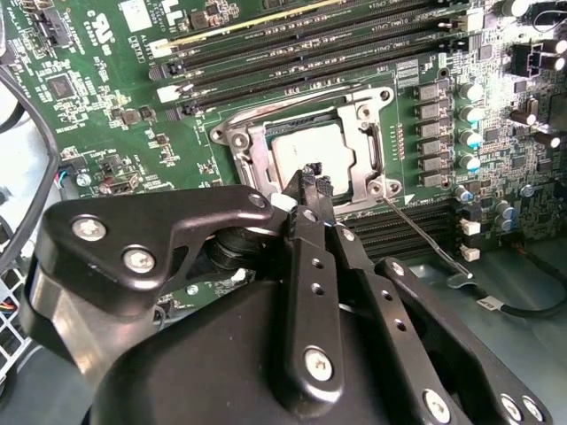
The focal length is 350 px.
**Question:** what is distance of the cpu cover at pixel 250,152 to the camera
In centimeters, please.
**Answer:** ~20.0 centimeters

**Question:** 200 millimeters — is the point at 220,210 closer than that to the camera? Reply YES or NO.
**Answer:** YES

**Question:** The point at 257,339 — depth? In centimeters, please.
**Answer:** ~7.3 centimeters

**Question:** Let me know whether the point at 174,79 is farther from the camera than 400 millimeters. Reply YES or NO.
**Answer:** NO

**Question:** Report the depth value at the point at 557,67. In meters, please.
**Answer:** ~0.172 meters

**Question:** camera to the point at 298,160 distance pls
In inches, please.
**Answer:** ~7.8 inches

